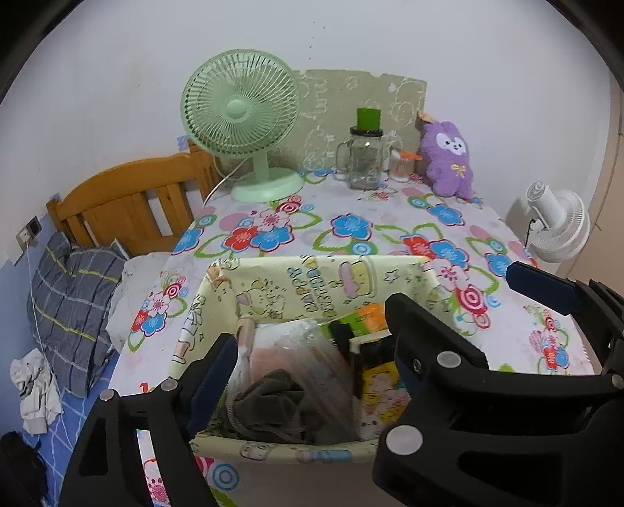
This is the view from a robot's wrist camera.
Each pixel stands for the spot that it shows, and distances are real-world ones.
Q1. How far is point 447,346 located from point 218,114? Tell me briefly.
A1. Close to 0.431m.

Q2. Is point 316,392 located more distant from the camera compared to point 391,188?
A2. nope

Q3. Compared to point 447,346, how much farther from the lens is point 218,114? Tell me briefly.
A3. Roughly 0.250m.

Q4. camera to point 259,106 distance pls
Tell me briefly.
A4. 0.320m or so.

